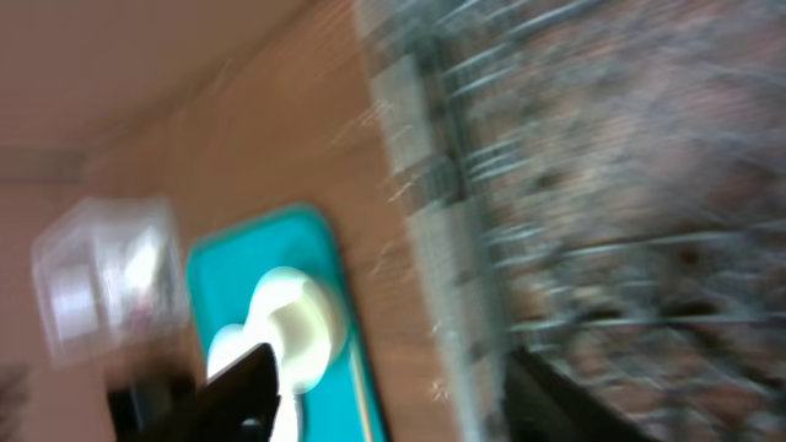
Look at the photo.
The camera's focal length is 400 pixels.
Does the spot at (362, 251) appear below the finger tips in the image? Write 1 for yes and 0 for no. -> 0
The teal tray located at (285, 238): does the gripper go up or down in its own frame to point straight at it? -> down
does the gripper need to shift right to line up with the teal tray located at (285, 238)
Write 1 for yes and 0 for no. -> 0
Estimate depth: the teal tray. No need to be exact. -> about 48 centimeters
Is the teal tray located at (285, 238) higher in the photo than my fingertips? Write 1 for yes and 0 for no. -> 1
